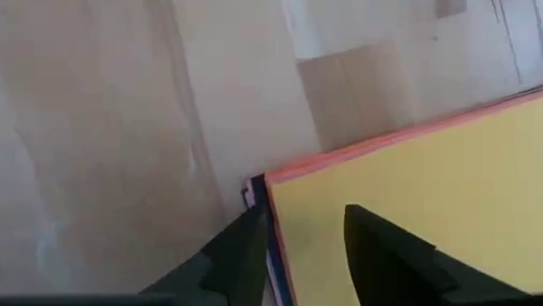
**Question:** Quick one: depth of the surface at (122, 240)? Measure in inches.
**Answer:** 4.1 inches

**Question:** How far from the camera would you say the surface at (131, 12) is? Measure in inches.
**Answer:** 4.3 inches

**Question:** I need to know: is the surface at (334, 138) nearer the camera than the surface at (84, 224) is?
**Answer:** No

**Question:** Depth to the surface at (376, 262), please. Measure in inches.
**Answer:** 3.1 inches

